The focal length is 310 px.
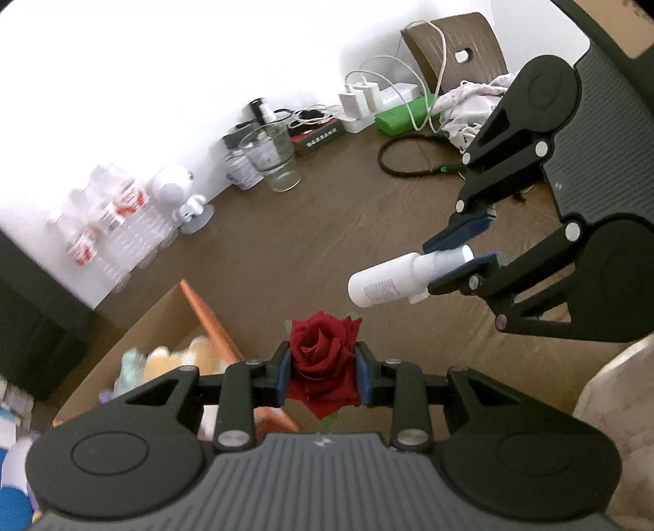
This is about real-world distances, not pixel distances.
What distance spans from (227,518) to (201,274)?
0.472m

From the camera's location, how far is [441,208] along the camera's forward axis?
37.9 cm

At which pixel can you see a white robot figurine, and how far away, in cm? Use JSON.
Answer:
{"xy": [180, 192], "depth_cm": 50.1}

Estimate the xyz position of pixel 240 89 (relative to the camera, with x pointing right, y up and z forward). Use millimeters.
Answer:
(-171, 377, 521)

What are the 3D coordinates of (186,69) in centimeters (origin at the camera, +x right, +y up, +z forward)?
(-26.0, 38.7, 43.6)

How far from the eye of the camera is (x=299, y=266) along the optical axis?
0.403 meters

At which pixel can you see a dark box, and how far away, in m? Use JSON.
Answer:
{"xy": [321, 136], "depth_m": 0.575}

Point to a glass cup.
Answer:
[271, 159]

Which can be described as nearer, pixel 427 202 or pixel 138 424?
pixel 138 424

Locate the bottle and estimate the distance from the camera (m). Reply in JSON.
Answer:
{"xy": [388, 280], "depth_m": 0.205}

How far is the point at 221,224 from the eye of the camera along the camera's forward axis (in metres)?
0.537

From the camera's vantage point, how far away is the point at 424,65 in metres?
0.526

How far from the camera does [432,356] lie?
0.892ft

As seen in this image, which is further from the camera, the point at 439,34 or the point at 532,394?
the point at 439,34

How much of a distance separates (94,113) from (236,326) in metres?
0.467

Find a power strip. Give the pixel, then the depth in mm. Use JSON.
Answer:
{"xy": [358, 123], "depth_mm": 564}

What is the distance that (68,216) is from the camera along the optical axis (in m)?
0.419

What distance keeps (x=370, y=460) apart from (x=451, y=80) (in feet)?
2.481

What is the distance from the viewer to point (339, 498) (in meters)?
0.040

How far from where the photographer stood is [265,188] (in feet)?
1.831

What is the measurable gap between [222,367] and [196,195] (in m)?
0.388

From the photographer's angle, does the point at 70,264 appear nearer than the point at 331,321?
No
